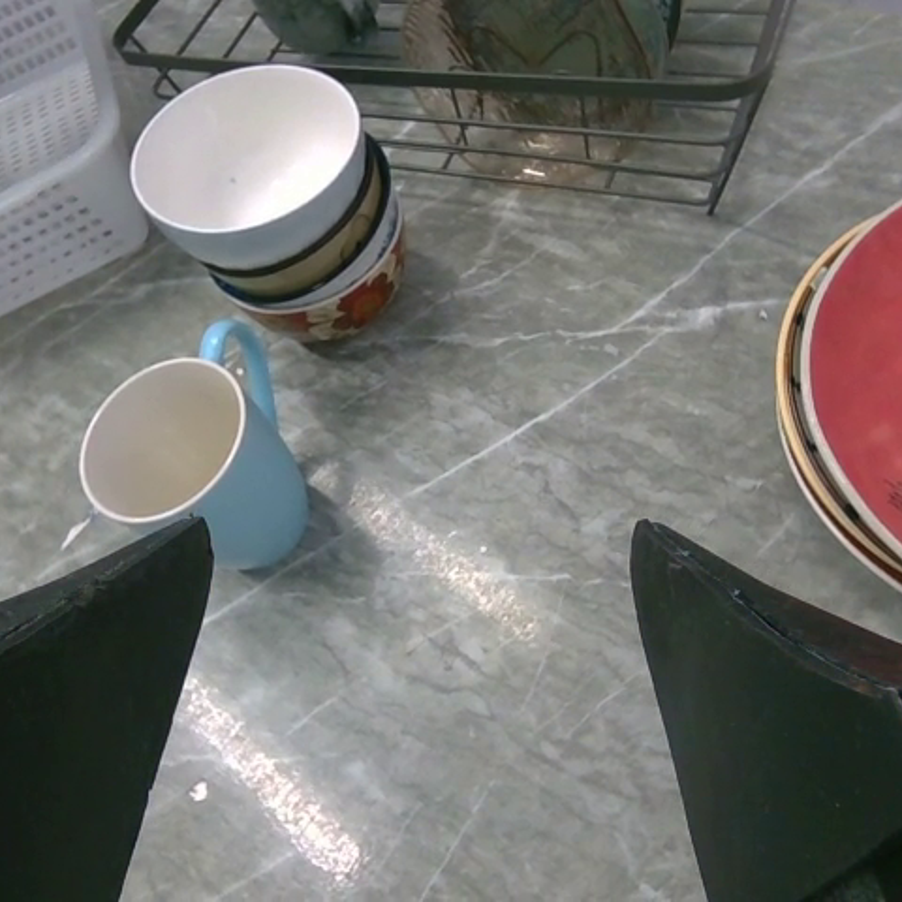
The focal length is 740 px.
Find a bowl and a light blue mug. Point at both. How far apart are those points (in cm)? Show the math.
Bowl: pixel (250, 164), depth: about 39.4 cm
Light blue mug: pixel (179, 442), depth: about 37.6 cm
Offset in the image plane: about 15.2 cm
Depth offset = 39.4 - 37.6 = 1.8 cm
Distance = sqrt(offset in the image plane^2 + depth offset^2) = sqrt(15.2^2 + 1.8^2) = 15.3 cm
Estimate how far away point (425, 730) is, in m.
0.347
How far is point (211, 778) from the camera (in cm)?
35.9
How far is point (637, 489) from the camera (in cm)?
37.7
